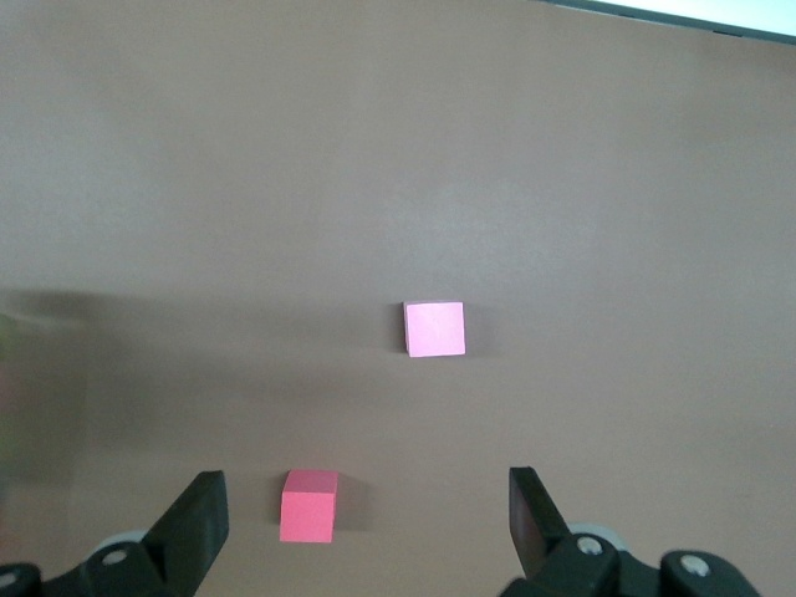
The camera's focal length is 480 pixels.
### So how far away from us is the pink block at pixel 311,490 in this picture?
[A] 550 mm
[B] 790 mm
[A]

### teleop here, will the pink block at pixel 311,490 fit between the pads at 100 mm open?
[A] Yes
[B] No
[A]

